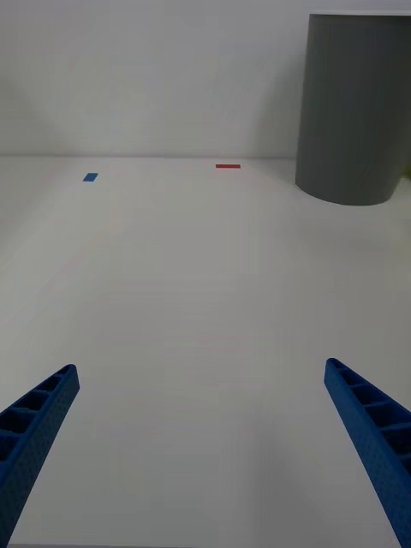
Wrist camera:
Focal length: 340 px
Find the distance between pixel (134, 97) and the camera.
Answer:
0.593 m
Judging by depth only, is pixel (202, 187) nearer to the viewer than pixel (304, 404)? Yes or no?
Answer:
no
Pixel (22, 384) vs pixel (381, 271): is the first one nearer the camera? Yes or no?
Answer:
yes
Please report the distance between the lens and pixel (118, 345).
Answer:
0.289 m
